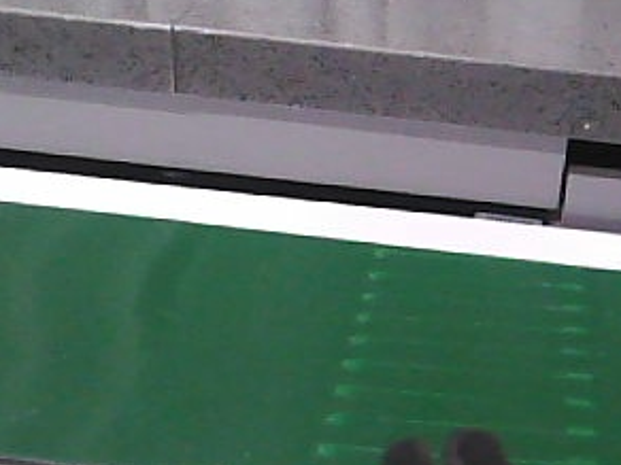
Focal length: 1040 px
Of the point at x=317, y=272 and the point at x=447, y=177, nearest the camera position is the point at x=317, y=272.
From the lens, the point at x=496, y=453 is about 10.4 centimeters away.
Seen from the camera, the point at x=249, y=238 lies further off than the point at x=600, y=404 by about 10.3 centimeters.
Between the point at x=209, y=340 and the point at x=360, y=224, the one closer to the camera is the point at x=209, y=340.
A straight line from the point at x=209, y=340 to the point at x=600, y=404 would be 13.3 centimeters long.
